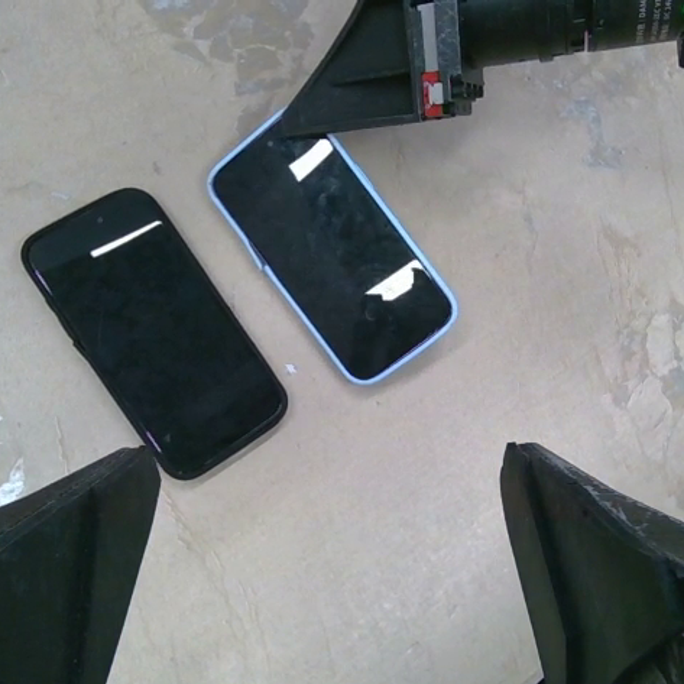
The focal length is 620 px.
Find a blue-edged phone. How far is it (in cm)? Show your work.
Location: (334, 252)
Edges: (249, 138), (413, 355)
Span in pixels = √((413 - 249)² + (355 - 138)²) = 272 px
Real span ≈ 15.5 cm
Distance = focal length × real span / span in pixels = 620 × 15.5 / 272 = 35.3 cm
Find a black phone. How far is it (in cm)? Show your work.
Location: (164, 346)
Edges: (75, 213), (237, 451)
Span in pixels = √((237 - 75)² + (451 - 213)²) = 288 px
Real span ≈ 15.0 cm
Distance = focal length × real span / span in pixels = 620 × 15.0 / 288 = 32.3 cm
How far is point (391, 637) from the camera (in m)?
0.340
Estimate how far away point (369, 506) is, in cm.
34.9
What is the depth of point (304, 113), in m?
0.335
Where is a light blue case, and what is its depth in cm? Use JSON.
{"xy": [271, 122], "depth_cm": 35.5}
